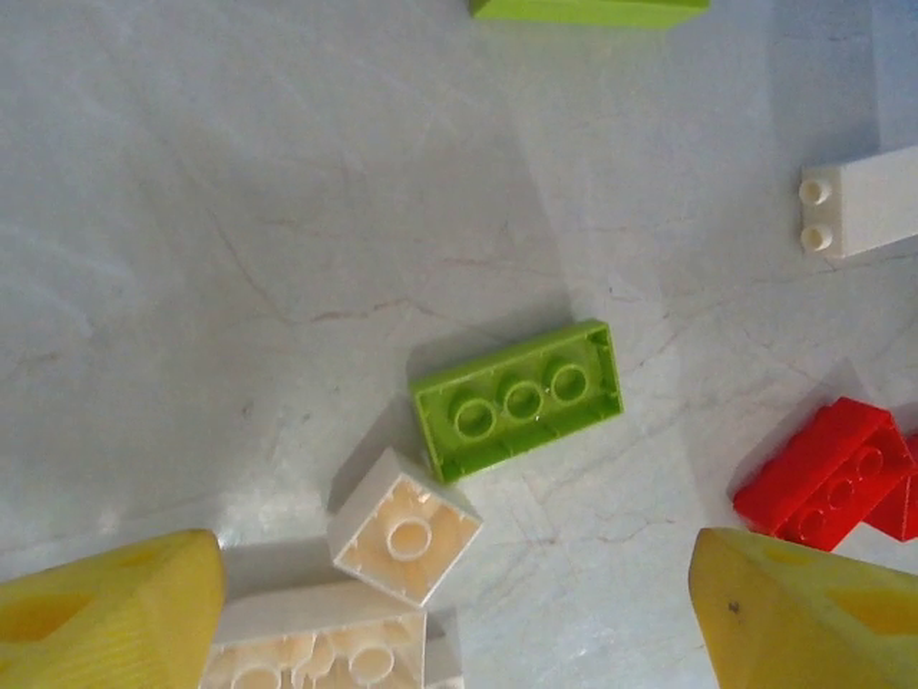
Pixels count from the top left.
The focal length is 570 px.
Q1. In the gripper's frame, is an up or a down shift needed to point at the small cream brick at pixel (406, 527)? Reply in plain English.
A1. In gripper coordinates, the vertical direction toward the small cream brick at pixel (406, 527) is down.

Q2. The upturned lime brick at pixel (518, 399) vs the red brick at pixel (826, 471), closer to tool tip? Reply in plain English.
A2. When the upturned lime brick at pixel (518, 399) and the red brick at pixel (826, 471) are compared by distance to the fingertips, the closer is the upturned lime brick.

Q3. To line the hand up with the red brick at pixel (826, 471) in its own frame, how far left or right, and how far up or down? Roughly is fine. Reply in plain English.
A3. To center the red brick at pixel (826, 471) on the tool axis, the gripper moves 14 cm to the right and 6 cm down.

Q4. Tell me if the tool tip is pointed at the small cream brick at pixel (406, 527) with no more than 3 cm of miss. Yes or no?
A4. No

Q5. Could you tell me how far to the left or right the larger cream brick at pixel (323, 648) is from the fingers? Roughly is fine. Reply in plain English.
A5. The TCP must translate sideways to align with the larger cream brick at pixel (323, 648), by 4 cm to the left.

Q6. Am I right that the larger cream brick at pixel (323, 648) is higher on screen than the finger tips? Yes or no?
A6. No.

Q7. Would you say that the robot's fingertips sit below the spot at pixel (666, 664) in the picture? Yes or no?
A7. No.

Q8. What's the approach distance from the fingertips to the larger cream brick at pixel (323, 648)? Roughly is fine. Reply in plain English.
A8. The fingertips would come level with the larger cream brick at pixel (323, 648) after a forward move of 4 cm.

